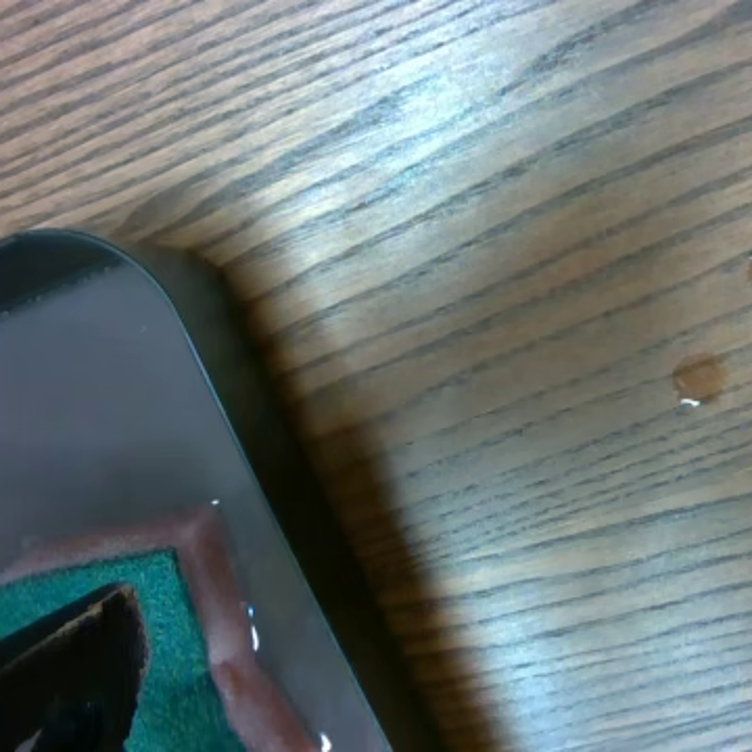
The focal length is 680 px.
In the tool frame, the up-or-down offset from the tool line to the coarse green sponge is 8.0 cm down.
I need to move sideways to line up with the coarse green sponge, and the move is 7.3 cm left.
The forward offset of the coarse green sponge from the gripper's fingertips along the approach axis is 4.9 cm.
